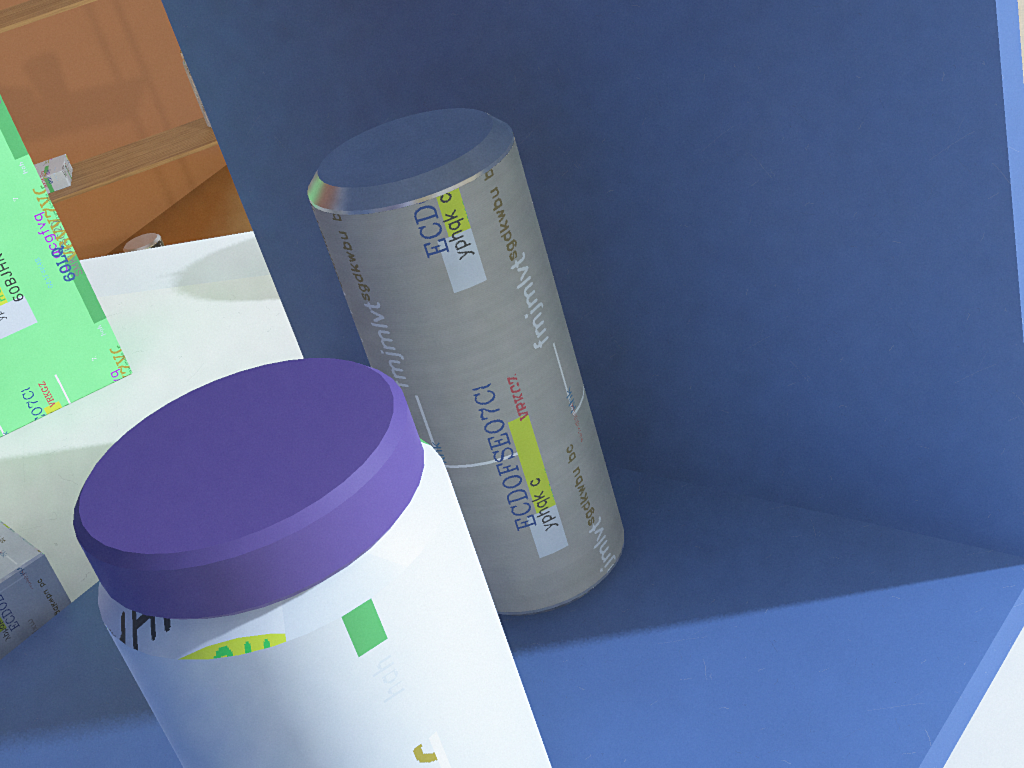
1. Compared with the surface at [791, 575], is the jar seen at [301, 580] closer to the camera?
yes
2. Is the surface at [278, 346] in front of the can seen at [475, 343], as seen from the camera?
no
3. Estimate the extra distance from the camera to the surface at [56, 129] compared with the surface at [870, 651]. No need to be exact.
116 inches
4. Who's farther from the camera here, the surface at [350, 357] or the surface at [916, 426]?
the surface at [350, 357]
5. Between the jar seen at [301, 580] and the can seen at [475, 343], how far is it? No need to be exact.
4 inches
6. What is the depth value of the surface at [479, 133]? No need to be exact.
13 inches
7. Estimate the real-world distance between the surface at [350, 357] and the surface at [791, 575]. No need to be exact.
8 inches
